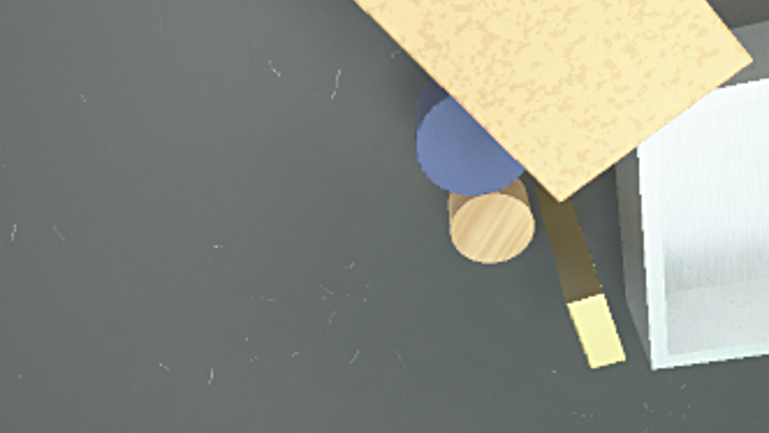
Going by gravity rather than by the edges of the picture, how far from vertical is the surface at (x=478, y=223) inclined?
approximately 90°
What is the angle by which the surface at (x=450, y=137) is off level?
approximately 0°
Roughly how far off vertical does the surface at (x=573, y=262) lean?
approximately 0°
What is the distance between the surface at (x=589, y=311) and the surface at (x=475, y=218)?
approximately 7.2cm
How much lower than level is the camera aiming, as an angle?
approximately 59°
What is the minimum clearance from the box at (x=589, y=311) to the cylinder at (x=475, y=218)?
approximately 0.4cm
